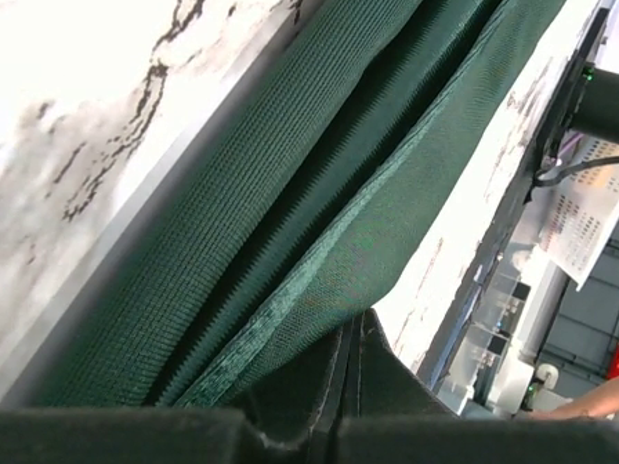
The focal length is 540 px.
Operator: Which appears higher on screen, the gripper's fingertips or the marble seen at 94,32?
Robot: In the photo, the marble seen at 94,32 appears higher than the gripper's fingertips.
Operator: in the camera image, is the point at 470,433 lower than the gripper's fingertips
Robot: Yes.
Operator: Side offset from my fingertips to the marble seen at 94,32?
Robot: My estimate is 0.023 meters to the left.
